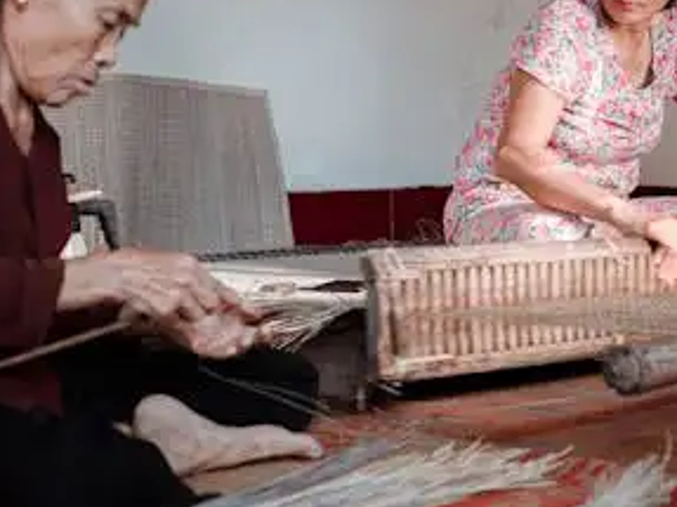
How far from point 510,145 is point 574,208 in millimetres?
206

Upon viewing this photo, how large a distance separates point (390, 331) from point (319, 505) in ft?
2.75

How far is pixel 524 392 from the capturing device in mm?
3108

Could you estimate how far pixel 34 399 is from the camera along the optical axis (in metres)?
2.07

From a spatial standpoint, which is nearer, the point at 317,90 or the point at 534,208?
the point at 534,208

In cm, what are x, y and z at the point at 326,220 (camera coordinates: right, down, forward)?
(-4, -10, 486)

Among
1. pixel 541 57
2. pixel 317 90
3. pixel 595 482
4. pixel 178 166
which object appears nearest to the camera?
pixel 595 482

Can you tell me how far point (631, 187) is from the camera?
3.40 metres

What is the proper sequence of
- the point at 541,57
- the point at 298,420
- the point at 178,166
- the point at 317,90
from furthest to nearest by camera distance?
the point at 317,90 → the point at 178,166 → the point at 541,57 → the point at 298,420

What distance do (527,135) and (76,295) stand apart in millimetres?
1356

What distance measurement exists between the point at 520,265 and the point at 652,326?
0.52 m

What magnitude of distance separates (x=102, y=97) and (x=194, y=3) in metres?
0.73

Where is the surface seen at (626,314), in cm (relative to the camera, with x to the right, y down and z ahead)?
(43, 9, 234)

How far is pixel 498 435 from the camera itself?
264cm

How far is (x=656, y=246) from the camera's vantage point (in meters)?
2.78

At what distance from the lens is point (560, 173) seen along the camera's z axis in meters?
2.90

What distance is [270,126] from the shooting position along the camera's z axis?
4.50m

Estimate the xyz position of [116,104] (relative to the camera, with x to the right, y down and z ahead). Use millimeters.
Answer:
(-548, -369, 3915)

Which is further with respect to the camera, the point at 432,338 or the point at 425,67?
the point at 425,67

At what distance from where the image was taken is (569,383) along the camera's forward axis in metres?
3.24

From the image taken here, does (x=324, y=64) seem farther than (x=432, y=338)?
Yes

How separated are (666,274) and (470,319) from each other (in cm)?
38

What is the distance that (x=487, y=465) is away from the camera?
2.09 meters
